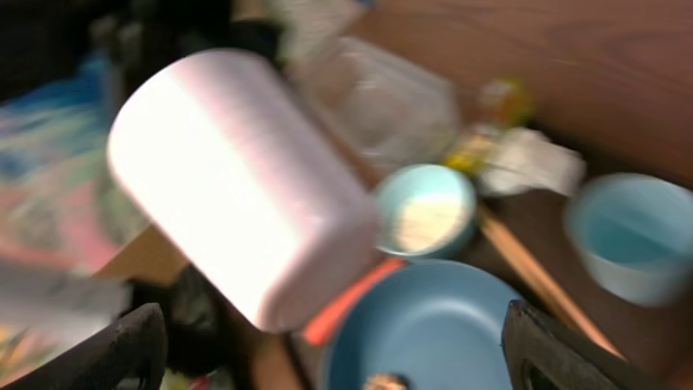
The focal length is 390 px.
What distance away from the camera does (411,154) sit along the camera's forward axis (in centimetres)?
50.4

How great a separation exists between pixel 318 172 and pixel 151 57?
10.9 centimetres

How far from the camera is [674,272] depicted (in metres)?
0.264

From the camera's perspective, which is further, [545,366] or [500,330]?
[500,330]

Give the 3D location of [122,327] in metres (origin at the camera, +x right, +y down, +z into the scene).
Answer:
(-0.046, 0.027, 0.078)

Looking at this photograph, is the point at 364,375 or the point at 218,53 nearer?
the point at 218,53

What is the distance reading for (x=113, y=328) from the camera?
0.076 m

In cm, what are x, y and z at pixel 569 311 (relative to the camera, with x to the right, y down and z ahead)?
(19.4, 10.1, 34.0)

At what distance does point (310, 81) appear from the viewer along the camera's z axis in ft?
2.423

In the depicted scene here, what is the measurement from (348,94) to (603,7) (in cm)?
41.2

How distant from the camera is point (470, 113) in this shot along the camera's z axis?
54.9 centimetres

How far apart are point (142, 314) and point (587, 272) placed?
377 millimetres

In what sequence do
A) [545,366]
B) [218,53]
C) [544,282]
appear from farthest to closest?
[544,282]
[218,53]
[545,366]

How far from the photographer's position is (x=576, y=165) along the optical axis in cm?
41.4

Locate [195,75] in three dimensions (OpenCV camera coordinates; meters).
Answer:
(-0.050, -0.039, 0.125)

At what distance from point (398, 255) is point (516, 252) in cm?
11.9

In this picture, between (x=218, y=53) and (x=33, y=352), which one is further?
(x=33, y=352)

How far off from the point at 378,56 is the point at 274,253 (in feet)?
1.763

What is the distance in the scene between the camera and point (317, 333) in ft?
1.461

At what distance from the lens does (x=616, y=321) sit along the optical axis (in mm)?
321

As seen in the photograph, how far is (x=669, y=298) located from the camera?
31.3 cm

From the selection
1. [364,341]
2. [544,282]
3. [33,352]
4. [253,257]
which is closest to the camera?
[253,257]

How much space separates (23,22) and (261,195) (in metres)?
0.199
